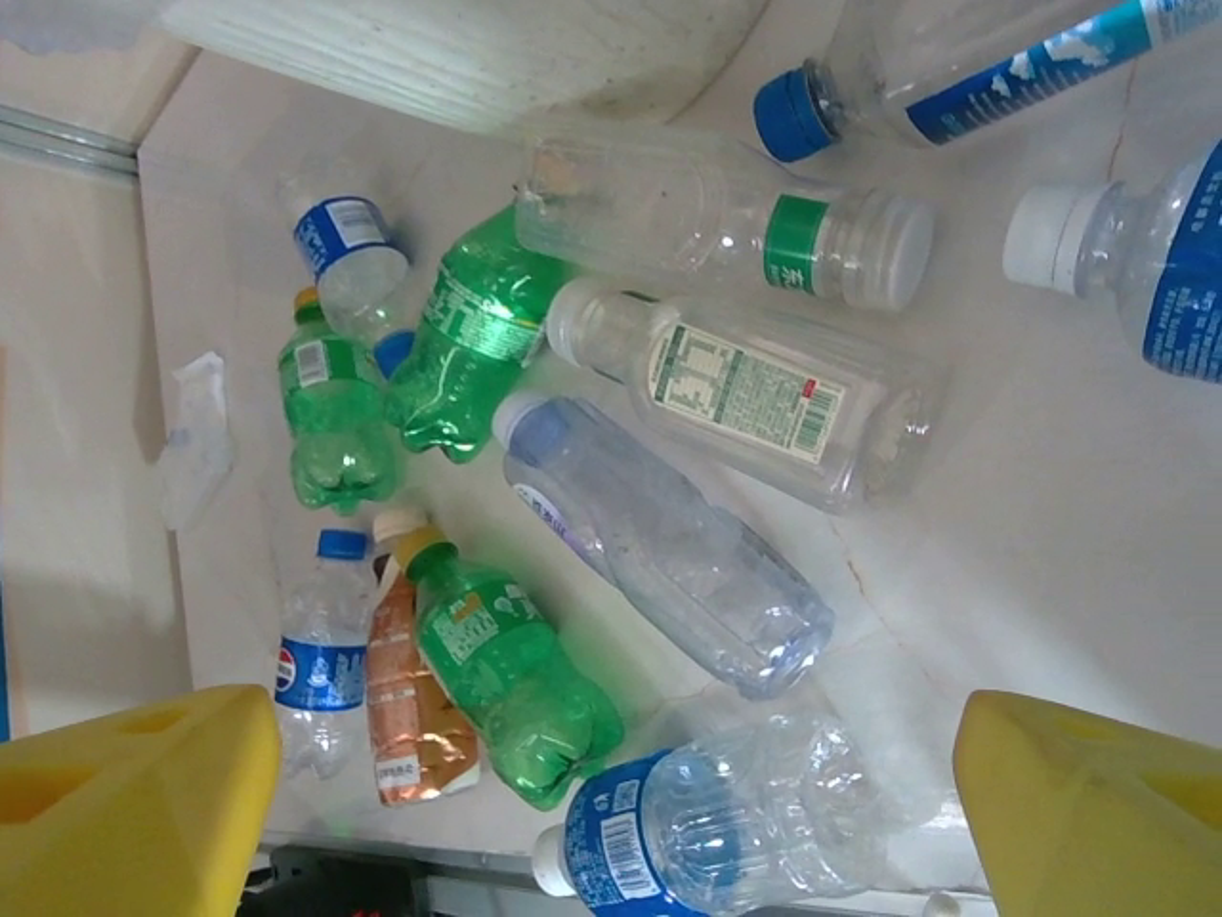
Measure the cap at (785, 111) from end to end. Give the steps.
Physical size: about 3.0 cm
Endpoints: (770, 80), (807, 155)
Apparent size = sqrt((807 - 770)^2 + (155 - 80)^2) = 84 px
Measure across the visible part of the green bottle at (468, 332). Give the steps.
Physical size: about 5.6 cm
Endpoints: (424, 312), (529, 359)
Apparent size = sqrt((529 - 424)^2 + (359 - 312)^2) = 115 px
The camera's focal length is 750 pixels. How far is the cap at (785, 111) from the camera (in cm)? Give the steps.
Distance from the camera = focal length * physical size / apparent size = 750 * 3.0 / 84 = 26.8 cm
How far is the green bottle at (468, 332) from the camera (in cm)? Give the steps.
Distance from the camera = focal length * physical size / apparent size = 750 * 5.6 / 115 = 36.5 cm
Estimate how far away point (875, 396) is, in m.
0.24
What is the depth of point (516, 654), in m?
0.37
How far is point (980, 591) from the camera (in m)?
0.26
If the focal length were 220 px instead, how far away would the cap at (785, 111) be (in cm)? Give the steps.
Distance from the camera = focal length * physical size / apparent size = 220 * 3.0 / 84 = 7.9 cm
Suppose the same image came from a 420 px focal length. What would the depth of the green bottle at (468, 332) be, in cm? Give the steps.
Distance from the camera = focal length * physical size / apparent size = 420 * 5.6 / 115 = 20.5 cm
